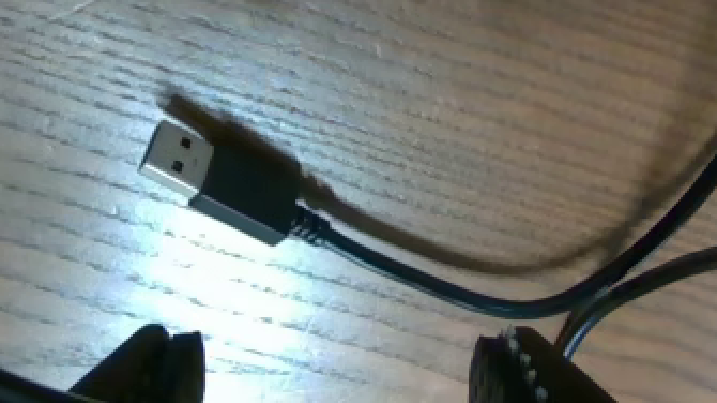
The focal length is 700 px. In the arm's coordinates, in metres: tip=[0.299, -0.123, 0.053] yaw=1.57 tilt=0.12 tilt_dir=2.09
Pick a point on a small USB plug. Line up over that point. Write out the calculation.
Small USB plug: at (240, 185)
Spot straight below the gripper: (307, 163)
Error right in the image ≈ -0.014 m
Error up in the image ≈ -0.001 m
Image right, in the arm's axes = (cos(yaw), sin(yaw)) = (cos(1.57), sin(1.57)) = (0.001, 1.000)
Image up, in the arm's axes = (-sin(yaw), cos(yaw)) = (-1.000, 0.001)
Move = error right * image right + error up * image up = -0.014 * (0.001, 1.000) + (-0.001) * (-1.000, 0.001) = (0.001, -0.014) m
New position = tip + move = (0.299, -0.123) + (0.001, -0.014) = (0.300, -0.137) m
Length of the move = sqrt(0.001^2 + (-0.014)^2) = 0.014 m
Lined up already (within 0.02 m)? 0.014 < 0.02, so yes
